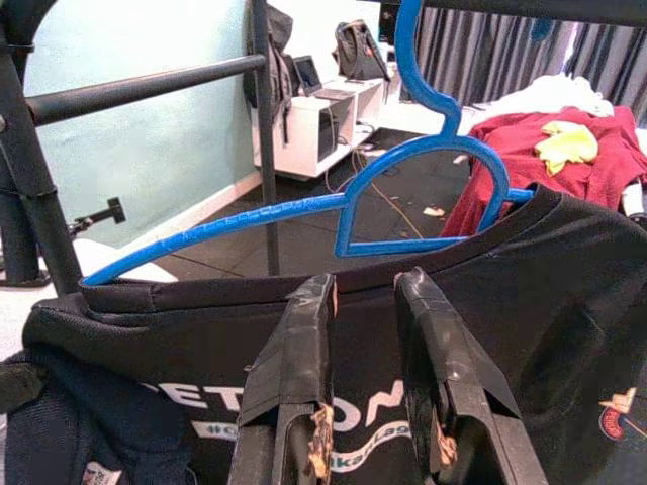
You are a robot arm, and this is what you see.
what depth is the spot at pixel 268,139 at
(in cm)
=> 81.0 cm
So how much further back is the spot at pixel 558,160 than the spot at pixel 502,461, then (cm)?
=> 117.4 cm
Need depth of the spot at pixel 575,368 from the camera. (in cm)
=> 22.6 cm
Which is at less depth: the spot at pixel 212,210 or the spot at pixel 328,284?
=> the spot at pixel 328,284
